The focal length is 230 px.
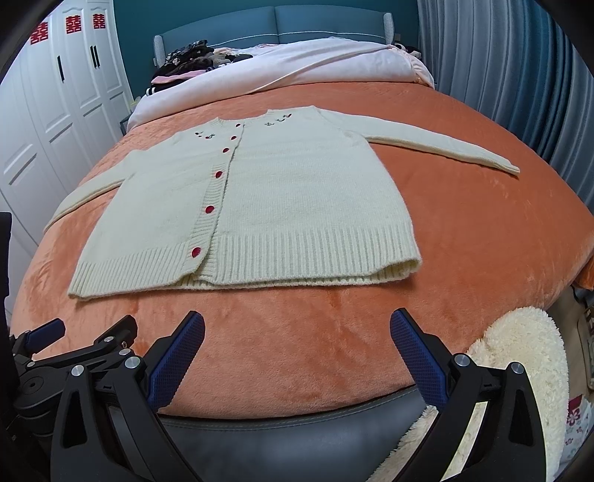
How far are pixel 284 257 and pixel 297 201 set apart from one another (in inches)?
3.34

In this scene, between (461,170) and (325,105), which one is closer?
(461,170)

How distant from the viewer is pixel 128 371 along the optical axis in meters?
0.06

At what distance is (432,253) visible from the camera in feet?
0.72

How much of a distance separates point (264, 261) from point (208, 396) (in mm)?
134

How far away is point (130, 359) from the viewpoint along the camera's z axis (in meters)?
0.06

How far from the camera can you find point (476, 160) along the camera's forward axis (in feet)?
1.14

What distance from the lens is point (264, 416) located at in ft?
0.46

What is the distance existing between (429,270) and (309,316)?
131 mm

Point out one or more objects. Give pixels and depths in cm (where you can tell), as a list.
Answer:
- pink duvet (316,63): 80.4 cm
- fluffy cream rug (520,356)

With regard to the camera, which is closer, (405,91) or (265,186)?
(265,186)

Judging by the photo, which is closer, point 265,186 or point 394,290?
point 394,290

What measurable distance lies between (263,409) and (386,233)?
0.638 ft

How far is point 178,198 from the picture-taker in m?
0.30

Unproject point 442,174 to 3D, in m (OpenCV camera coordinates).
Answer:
(0.244, -0.129, 0.317)

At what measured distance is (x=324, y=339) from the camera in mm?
175

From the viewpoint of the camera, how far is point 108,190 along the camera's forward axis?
0.38 metres

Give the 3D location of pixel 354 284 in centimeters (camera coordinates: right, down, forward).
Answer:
(5.1, 3.0, 20.1)
